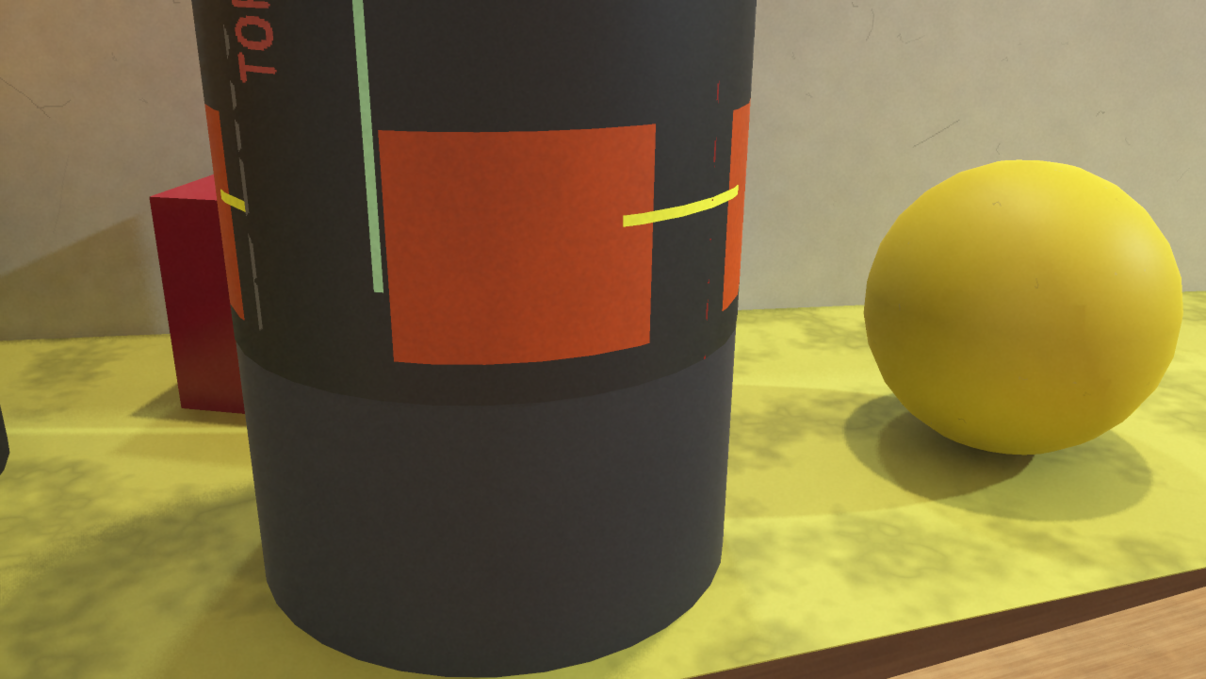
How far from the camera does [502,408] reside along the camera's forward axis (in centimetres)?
11.9

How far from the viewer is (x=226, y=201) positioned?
0.126m

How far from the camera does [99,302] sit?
0.821 ft

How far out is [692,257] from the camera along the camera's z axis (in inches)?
4.94

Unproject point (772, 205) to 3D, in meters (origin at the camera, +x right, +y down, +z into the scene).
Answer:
(0.046, -0.037, 0.269)

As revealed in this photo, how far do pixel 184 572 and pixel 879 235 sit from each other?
20.0 centimetres

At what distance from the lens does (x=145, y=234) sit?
0.246 m

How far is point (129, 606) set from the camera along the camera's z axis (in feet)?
0.480

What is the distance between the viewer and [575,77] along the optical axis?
0.108 m

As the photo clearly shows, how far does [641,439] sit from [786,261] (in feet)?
0.519

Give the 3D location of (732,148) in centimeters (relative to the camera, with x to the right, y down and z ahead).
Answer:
(1.7, -2.5, 12.8)

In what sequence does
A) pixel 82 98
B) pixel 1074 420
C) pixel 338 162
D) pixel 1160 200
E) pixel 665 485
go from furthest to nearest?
pixel 1160 200 → pixel 82 98 → pixel 1074 420 → pixel 665 485 → pixel 338 162

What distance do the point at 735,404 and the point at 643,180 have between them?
0.110m

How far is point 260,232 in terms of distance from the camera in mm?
120

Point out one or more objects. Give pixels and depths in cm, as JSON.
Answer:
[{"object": "ball", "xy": [1023, 306], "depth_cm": 16.6}]

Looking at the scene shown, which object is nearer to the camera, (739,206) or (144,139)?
(739,206)

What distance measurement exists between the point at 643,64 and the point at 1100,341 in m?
0.100

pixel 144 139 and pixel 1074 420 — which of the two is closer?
pixel 1074 420
